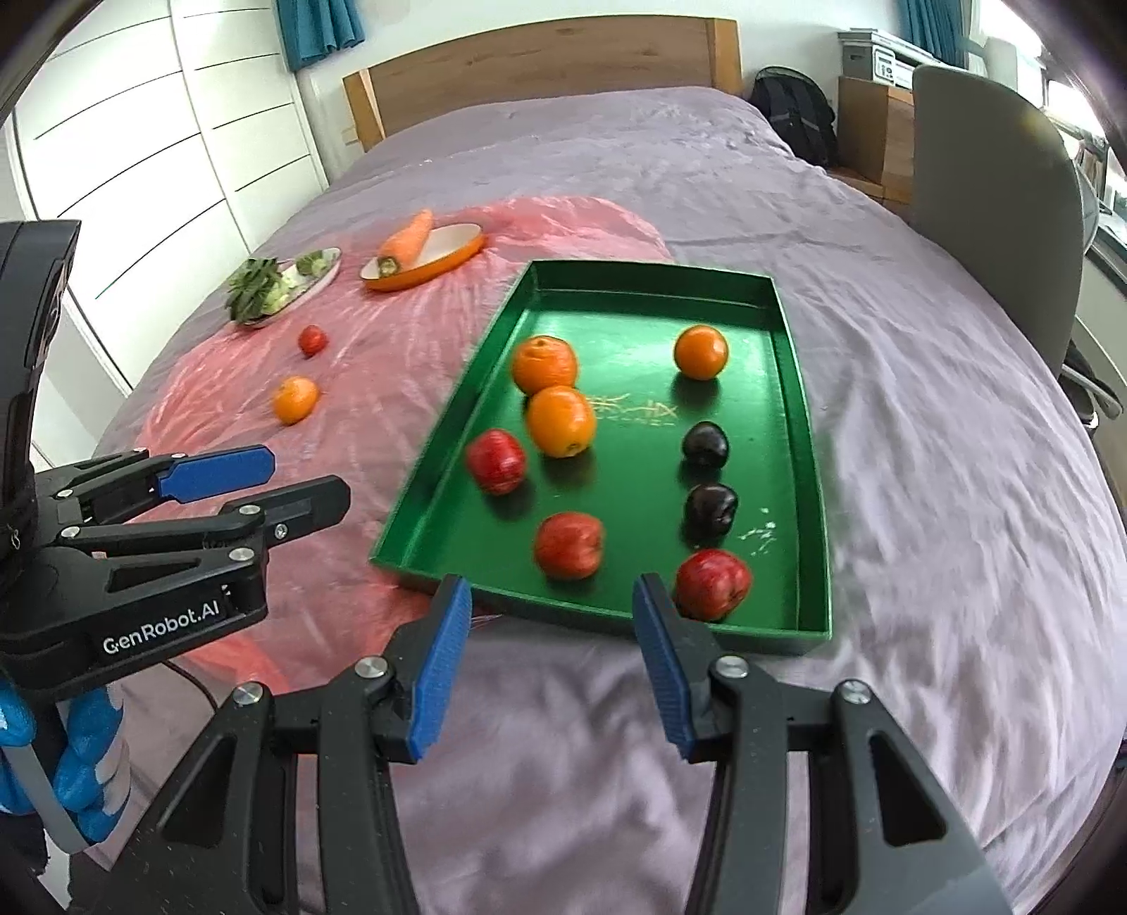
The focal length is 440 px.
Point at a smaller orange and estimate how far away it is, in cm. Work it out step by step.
Pixel: (557, 417)
Endpoints: (544, 389), (577, 454)
Size in pixels = sqrt((577 - 544)^2 + (454 - 389)^2) = 73 px
True size: about 4.2 cm
Depth = focal length * true size / size in pixels = 440 * 4.2 / 73 = 25.3 cm
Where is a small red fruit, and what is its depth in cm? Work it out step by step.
Pixel: (494, 455)
Endpoints: (480, 434), (514, 490)
Size in pixels = sqrt((514 - 480)^2 + (490 - 434)^2) = 66 px
True size: about 3.6 cm
Depth = focal length * true size / size in pixels = 440 * 3.6 / 66 = 24.0 cm
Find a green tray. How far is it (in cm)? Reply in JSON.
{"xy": [624, 316], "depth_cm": 34.4}
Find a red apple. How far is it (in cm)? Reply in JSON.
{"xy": [713, 579], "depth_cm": 17.5}
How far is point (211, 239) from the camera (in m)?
0.952
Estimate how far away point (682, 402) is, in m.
0.276
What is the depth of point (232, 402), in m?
0.381
